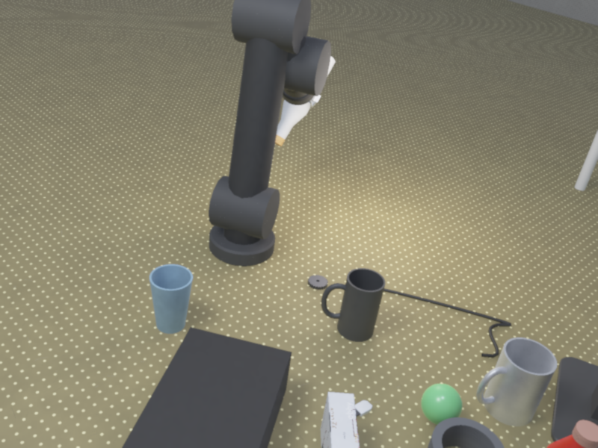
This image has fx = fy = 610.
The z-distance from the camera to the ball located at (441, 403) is 904 mm.
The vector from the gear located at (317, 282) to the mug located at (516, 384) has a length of 418 mm.
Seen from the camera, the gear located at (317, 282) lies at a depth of 1190 mm.
